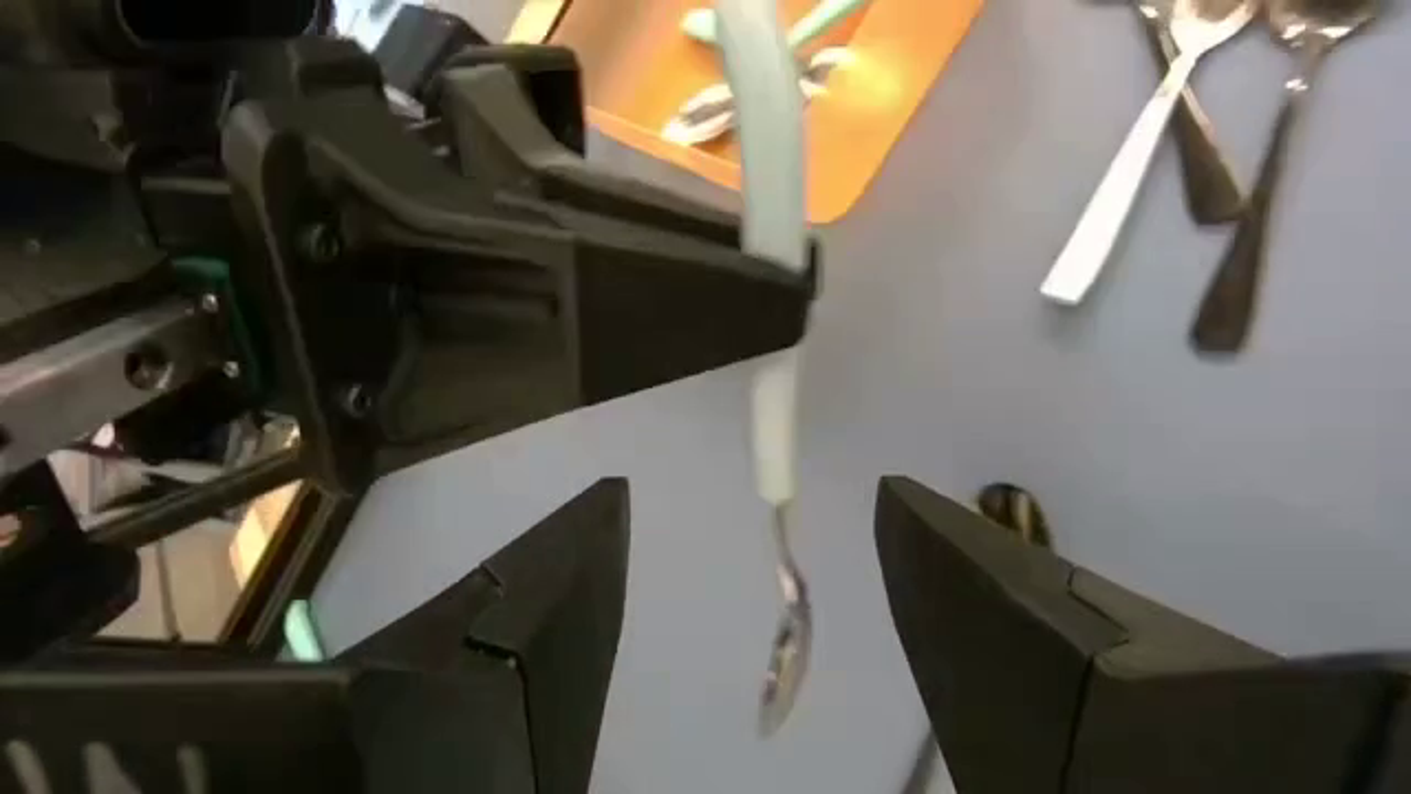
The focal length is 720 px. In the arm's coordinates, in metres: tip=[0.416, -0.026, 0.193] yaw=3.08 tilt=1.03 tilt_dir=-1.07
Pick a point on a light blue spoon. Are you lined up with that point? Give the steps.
Light blue spoon: at (770, 155)
Where the gripper would land if lowered straight down: (1108, 640)
Error right in the image ≈ 0.018 m (as if seen from straight overhead; perspective puts the point's pixel left of the landing spot)
Error up in the image ≈ 0.045 m
Image right, in the arm's axes = (cos(yaw), sin(yaw)) = (cos(3.08), sin(3.08)) = (-0.998, 0.062)
Image up, in the arm's axes = (-sin(yaw), cos(yaw)) = (-0.062, -0.998)
Move = error right × image right + error up × image up = 0.018 × (-0.998, 0.062) + 0.045 × (-0.062, -0.998) = (-0.021, -0.044) m
Target = tip + move = (0.416, -0.026) + (-0.021, -0.044) = (0.395, -0.070) m
Distance to move = √((-0.021)² + (-0.044)²) = 0.049 m
Lined up (within 0.02 m)? 0.049 ≥ 0.02, so no
